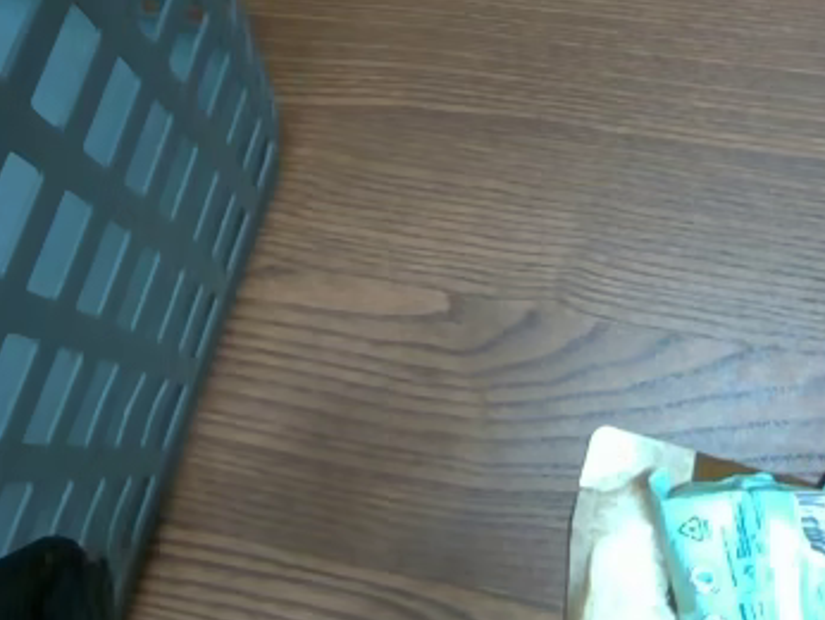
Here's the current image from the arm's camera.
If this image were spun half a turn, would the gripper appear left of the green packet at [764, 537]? No
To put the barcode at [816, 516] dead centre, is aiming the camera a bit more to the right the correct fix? Yes
